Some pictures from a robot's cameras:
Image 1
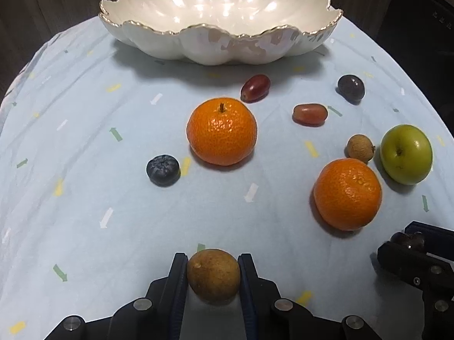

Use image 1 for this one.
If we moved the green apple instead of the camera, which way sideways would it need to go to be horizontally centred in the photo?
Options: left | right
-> left
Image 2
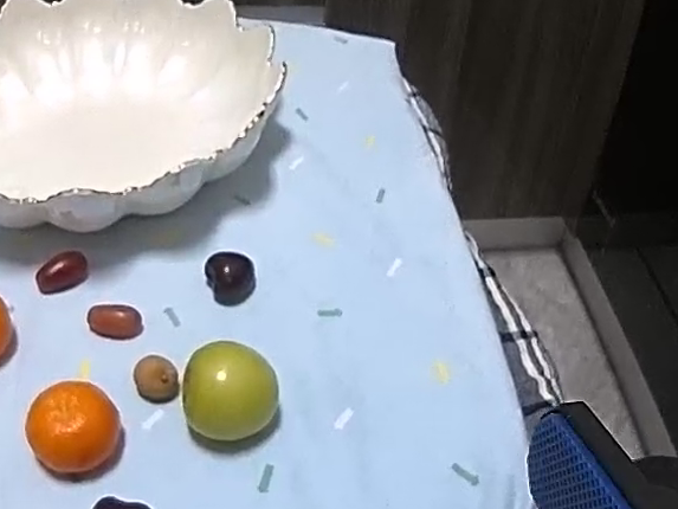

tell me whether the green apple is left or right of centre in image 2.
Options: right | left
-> left
